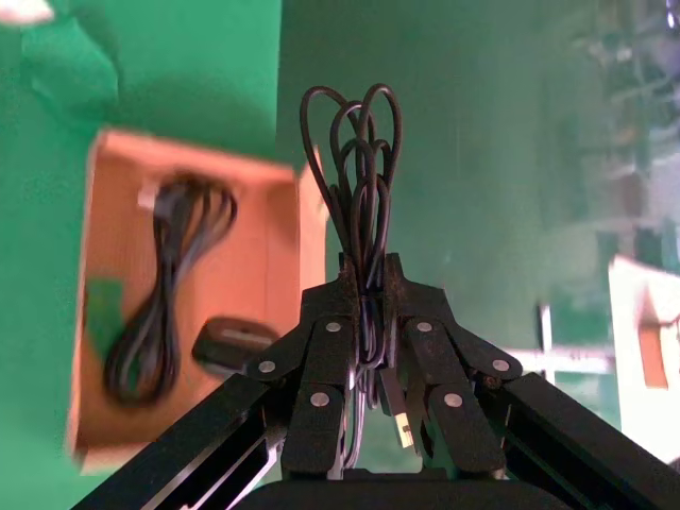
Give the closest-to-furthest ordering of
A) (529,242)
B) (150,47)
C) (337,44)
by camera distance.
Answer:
(150,47), (337,44), (529,242)

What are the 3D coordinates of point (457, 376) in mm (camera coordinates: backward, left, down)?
(-95, -24, 25)

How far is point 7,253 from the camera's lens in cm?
32.9

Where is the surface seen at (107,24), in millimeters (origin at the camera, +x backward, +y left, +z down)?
(-392, 197, -196)

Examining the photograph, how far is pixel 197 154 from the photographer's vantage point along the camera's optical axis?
382 mm

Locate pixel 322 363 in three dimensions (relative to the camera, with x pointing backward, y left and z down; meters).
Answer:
(-0.101, 0.004, 0.024)

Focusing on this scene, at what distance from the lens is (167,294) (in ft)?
1.212

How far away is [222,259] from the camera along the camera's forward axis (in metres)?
0.431

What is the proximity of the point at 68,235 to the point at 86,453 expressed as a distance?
6.40 inches

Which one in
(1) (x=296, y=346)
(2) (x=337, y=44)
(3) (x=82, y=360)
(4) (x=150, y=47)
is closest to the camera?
(1) (x=296, y=346)

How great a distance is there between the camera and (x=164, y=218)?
37.9cm

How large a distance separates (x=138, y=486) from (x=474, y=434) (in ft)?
0.186

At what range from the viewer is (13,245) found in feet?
1.086

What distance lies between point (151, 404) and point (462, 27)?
1974 mm

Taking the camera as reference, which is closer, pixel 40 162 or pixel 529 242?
pixel 40 162

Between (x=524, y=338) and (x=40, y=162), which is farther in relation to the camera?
(x=524, y=338)

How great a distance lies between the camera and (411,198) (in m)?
1.606

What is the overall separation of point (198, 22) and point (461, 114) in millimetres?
1565

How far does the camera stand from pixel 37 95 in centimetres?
35.2

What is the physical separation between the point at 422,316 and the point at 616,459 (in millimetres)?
52

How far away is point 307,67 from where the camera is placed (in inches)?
52.65

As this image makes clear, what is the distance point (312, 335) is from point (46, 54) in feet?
1.224
